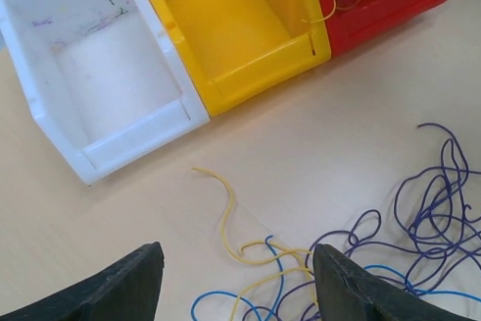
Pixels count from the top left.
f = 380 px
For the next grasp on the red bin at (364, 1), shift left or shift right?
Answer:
right
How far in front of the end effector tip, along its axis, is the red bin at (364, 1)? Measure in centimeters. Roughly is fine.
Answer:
26 cm
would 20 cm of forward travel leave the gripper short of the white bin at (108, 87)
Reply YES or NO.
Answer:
YES
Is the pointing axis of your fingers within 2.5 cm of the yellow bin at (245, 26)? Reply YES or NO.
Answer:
NO
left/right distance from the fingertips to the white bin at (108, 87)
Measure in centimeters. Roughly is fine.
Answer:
14 cm to the left
